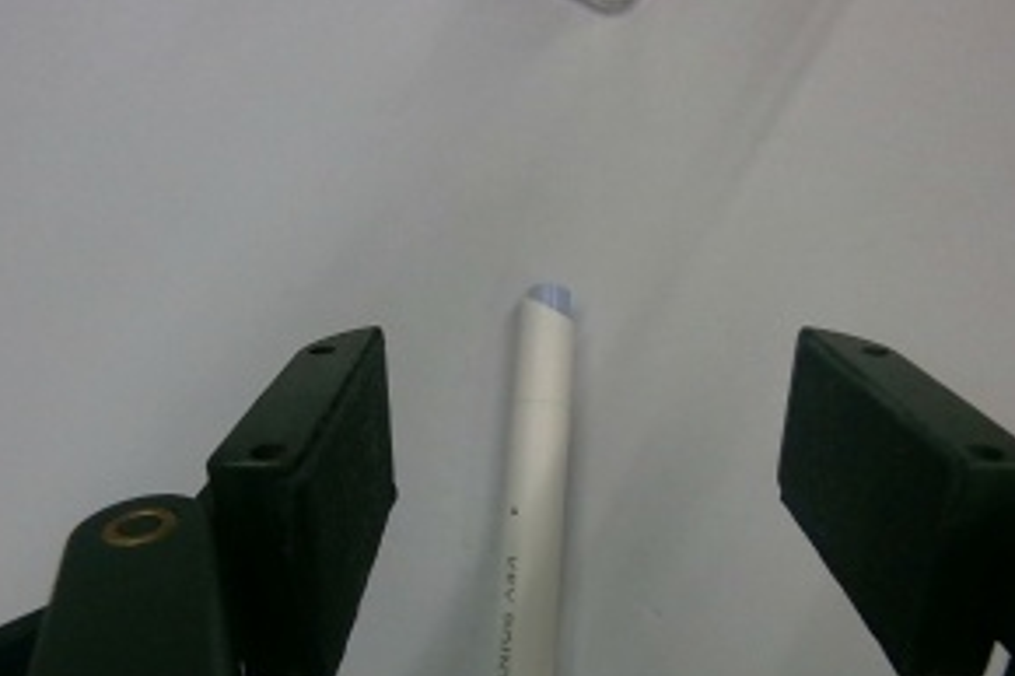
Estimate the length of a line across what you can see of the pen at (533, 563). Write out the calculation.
True size ~ 1.3 cm
Edges: (503, 561), (563, 565)
Size in pixels = sqrt((563 - 503)**2 + (565 - 561)**2) = 60 px
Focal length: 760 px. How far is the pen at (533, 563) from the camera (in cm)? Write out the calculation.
Distance from the camera = focal length * true size / size in pixels = 760 * 1.3 / 60 = 16.5 cm
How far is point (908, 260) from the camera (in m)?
0.187
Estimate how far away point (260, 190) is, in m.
0.193
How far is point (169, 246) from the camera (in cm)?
18.9
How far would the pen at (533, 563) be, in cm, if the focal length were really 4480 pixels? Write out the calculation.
Distance from the camera = focal length * true size / size in pixels = 4480 * 1.3 / 60 = 97.1 cm
